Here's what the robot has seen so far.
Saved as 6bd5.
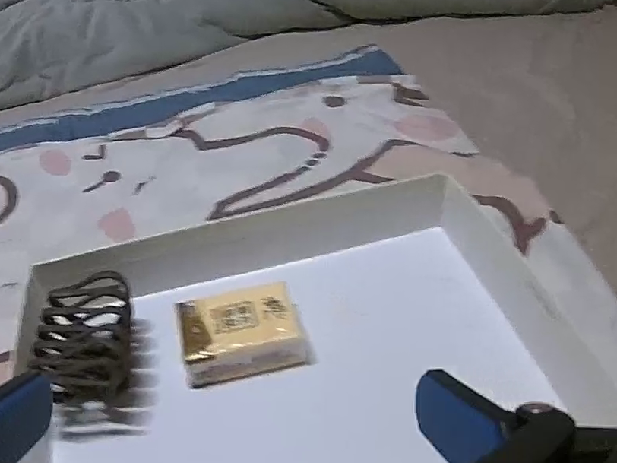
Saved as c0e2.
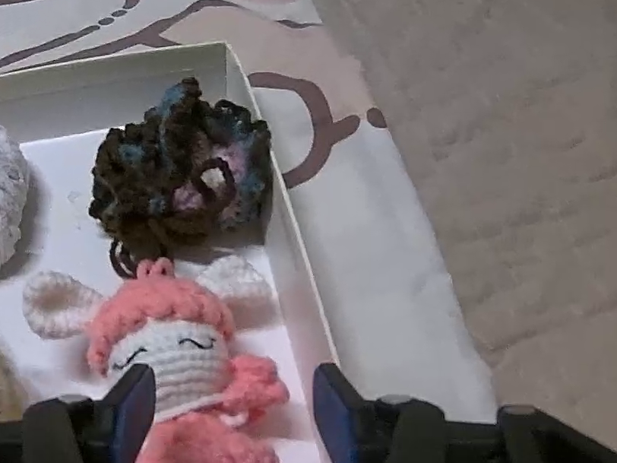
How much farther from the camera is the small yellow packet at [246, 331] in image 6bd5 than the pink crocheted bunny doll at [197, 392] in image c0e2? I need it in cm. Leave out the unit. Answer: 14.5
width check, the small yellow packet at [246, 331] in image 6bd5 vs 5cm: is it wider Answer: yes
